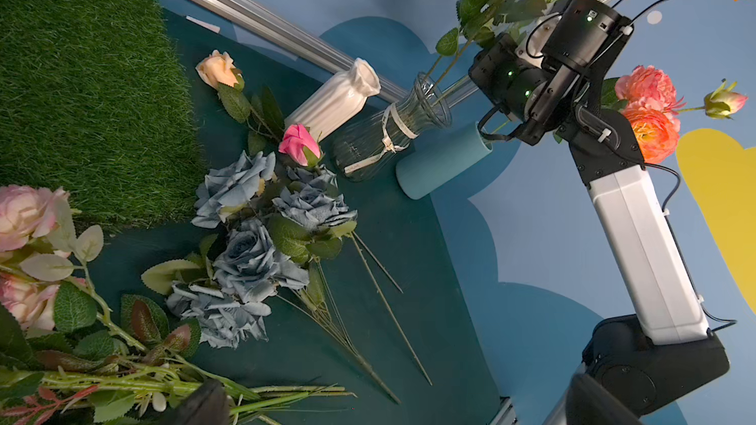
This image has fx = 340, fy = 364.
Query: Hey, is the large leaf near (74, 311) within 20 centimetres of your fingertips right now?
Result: no
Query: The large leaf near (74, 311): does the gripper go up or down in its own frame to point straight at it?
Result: down
